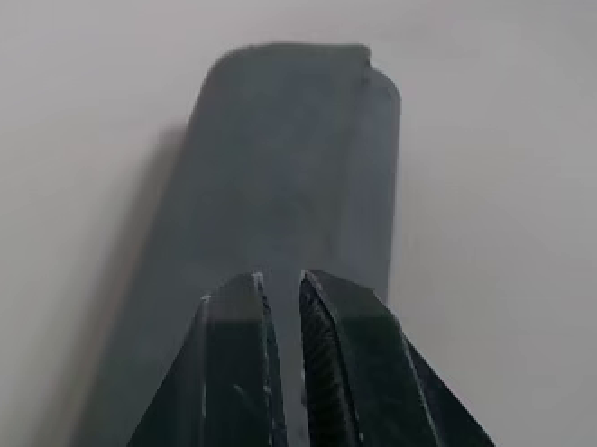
Taking the spot at pixel (186, 280) as the reference, how far behind it is the spot at pixel (321, 53) in depth?
[a] 1.2 cm
[b] 0.6 cm
[c] 2.6 cm
[d] 5.6 cm
Answer: d
I'd like to know the distance between the spot at pixel (367, 314) and the spot at pixel (186, 280).
[a] 7.9 cm
[b] 1.7 cm
[c] 3.6 cm
[d] 17.2 cm
Answer: a
How far is the spot at pixel (399, 431) from where the picture was taken?
[a] 3.6 cm
[b] 6.6 cm
Answer: b
Tell me the distance from the viewpoint to the spot at pixel (367, 314).
[a] 1.7 cm
[b] 8.0 cm
[c] 2.8 cm
[d] 4.8 cm
Answer: b
Could you estimate how far the spot at pixel (372, 361) is from the camera?
[a] 7.3 cm
[b] 16.0 cm
Answer: a
Pick the farther one: the spot at pixel (148, 440) or the spot at pixel (208, 218).
[a] the spot at pixel (148, 440)
[b] the spot at pixel (208, 218)
Answer: b
The spot at pixel (148, 440) and the spot at pixel (399, 431): distance?
[a] 2.3 cm
[b] 3.3 cm
Answer: a
